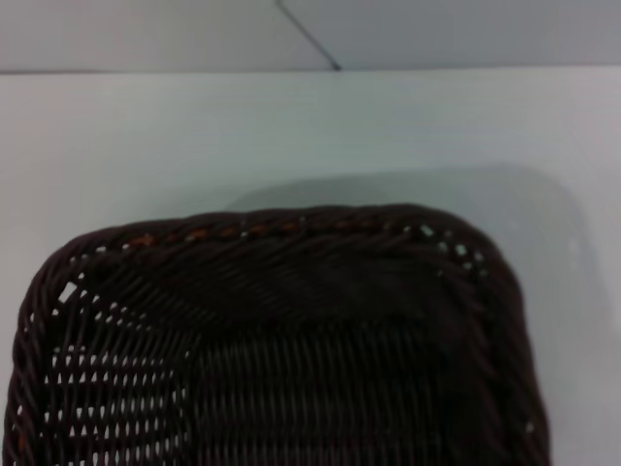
### What's the camera depth reading for the point at (364, 370)? No need to be exact. Write numbers in words.
Thirty-three centimetres.

### Estimate how far from the lens the basket at pixel (281, 341) is. No need to be exact. Write numbers in words.
Thirty-four centimetres.

### From where this photo was taken, how far away is the point at (301, 406)? No need to be exact. Write numbers in words.
Thirty-three centimetres.

